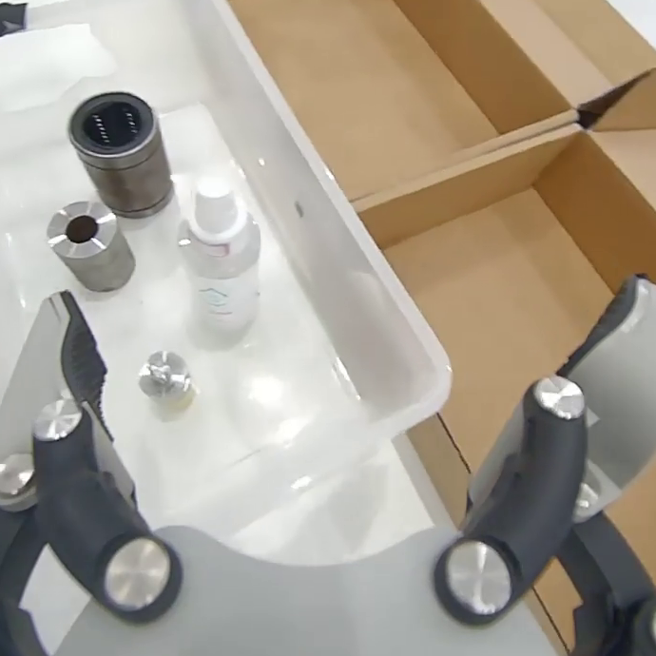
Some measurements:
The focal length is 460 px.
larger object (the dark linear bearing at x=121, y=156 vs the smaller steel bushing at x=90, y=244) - The dark linear bearing.
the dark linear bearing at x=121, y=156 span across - 2.0 inches.
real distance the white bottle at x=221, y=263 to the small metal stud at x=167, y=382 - 2.9 inches.
